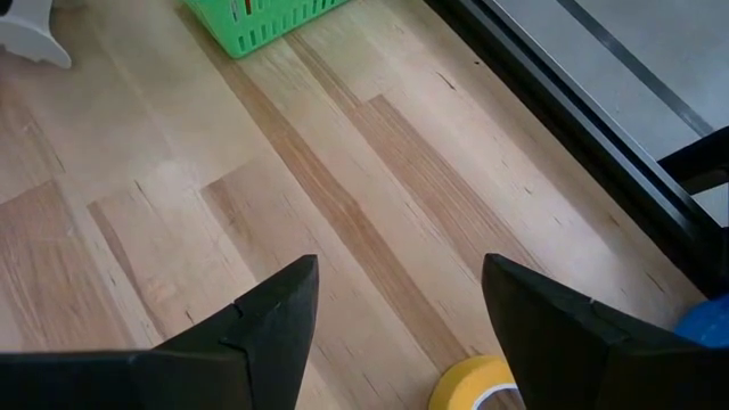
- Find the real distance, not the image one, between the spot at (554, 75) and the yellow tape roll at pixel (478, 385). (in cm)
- Around 17.4 cm.
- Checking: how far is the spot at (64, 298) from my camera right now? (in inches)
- Around 6.3 in.
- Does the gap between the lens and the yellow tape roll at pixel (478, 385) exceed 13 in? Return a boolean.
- False
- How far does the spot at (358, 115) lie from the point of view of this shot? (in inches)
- Around 8.2 in.
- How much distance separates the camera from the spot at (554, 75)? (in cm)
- Around 21.3 cm.
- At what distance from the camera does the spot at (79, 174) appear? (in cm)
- Around 17.9 cm.
